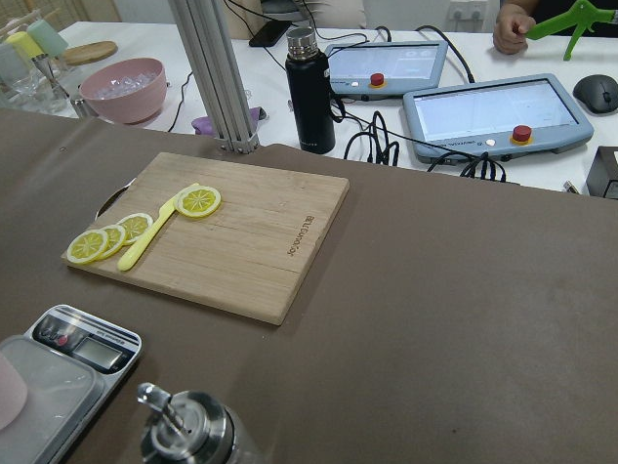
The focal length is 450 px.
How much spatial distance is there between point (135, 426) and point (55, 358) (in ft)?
0.366

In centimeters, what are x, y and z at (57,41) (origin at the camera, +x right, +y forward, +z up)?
(-69.3, 123.8, 52.4)

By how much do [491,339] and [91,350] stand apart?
0.418 m

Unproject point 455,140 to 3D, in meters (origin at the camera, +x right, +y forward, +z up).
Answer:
(0.260, 0.800, 0.163)

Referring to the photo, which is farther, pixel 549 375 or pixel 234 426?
pixel 549 375

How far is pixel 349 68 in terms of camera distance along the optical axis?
1050mm

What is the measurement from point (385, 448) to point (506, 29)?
955mm

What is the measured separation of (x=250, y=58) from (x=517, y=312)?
40.73 inches

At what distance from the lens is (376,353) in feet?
1.504

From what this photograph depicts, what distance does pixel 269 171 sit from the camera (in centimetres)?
66.7

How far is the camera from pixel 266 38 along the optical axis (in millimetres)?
1309

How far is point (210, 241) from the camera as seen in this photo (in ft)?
1.910

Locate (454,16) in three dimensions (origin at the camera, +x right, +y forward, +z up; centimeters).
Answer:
(73.2, 226.5, 108.7)

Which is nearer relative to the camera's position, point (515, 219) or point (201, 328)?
point (201, 328)

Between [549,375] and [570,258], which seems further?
[570,258]

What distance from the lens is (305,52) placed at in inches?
29.61

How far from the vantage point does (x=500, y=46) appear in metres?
1.038

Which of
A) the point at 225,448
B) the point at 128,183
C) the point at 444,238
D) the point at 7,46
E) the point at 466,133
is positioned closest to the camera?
the point at 225,448

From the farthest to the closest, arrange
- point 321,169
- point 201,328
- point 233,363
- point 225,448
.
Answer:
1. point 321,169
2. point 201,328
3. point 233,363
4. point 225,448

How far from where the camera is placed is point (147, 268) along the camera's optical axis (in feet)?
1.853

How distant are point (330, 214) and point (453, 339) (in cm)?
21.8

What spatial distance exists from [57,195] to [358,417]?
23.63 inches

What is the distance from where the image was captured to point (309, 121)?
0.833 metres
